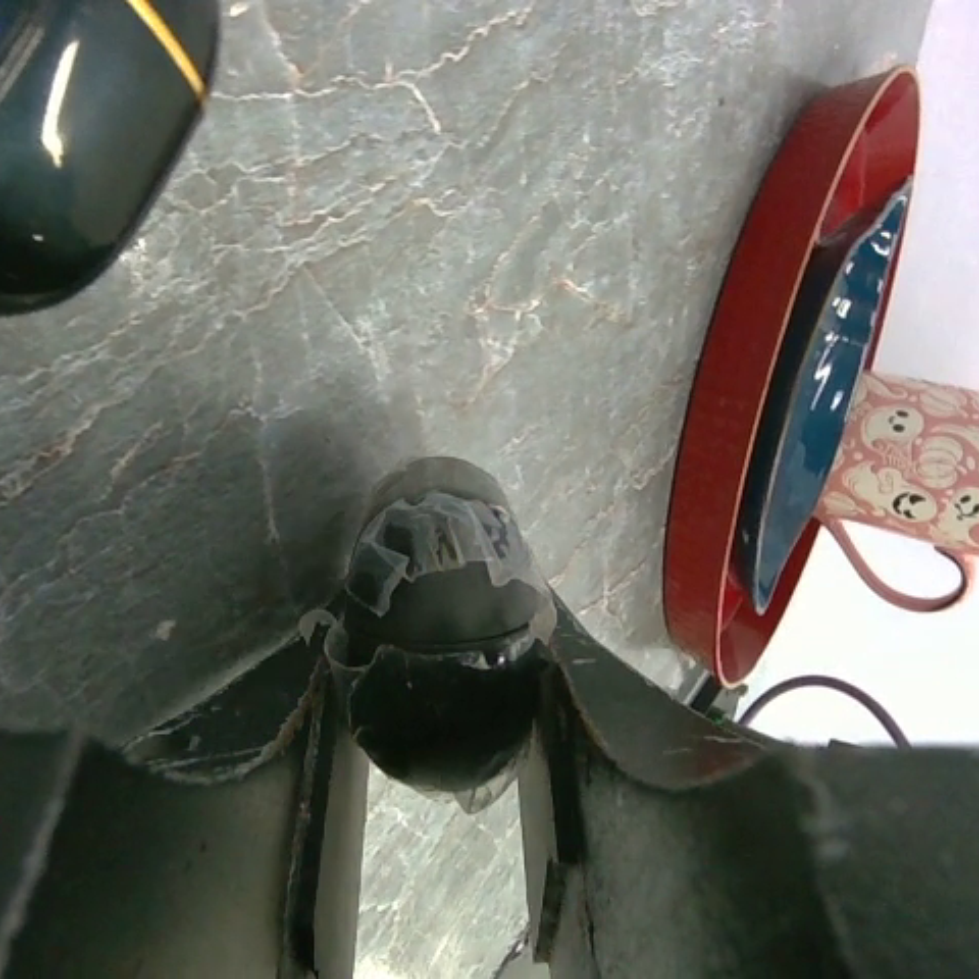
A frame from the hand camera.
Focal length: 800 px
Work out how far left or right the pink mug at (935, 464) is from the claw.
Right by 9.9 inches.
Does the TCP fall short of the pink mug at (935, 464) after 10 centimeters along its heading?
Yes.
